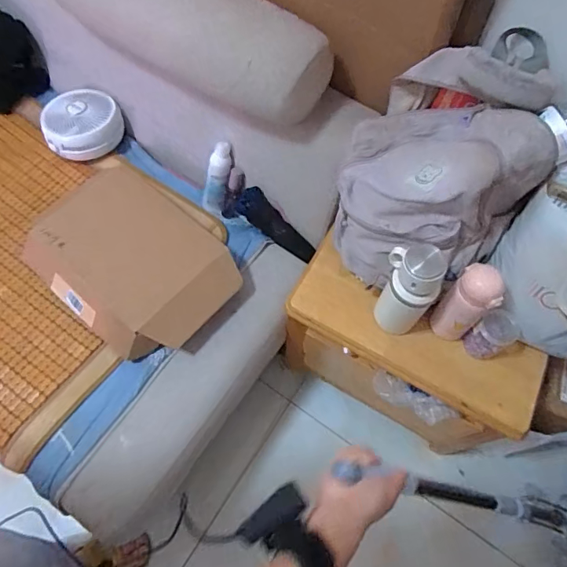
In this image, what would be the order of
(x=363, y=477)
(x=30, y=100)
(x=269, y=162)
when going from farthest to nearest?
(x=30, y=100) → (x=269, y=162) → (x=363, y=477)

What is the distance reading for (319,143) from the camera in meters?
1.01

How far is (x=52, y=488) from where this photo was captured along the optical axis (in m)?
0.90

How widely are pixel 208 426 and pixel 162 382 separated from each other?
13.1 cm

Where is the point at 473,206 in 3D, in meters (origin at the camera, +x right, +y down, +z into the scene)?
(0.296, -0.125, 0.690)

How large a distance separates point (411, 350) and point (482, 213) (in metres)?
0.29

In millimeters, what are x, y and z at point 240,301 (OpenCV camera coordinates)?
(-94, 32, 1032)

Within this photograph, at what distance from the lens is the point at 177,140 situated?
114.2 cm

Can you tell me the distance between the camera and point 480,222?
0.75 m

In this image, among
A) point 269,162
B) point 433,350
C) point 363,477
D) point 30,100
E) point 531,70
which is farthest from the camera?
point 30,100

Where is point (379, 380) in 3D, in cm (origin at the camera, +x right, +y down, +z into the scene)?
(19.4, 18.5, 93.5)

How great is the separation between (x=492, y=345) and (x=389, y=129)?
440mm

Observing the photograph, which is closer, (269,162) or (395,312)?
(395,312)

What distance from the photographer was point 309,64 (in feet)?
2.48

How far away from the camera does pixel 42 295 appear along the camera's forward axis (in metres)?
1.04

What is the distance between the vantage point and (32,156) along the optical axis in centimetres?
120.6

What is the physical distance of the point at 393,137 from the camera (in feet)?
2.77

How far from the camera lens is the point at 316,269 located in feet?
3.13

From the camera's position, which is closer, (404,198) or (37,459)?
(404,198)

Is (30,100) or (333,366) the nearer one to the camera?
(333,366)

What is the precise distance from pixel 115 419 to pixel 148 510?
0.18m

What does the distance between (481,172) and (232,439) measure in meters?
1.00

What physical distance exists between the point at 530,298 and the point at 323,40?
57.9 cm
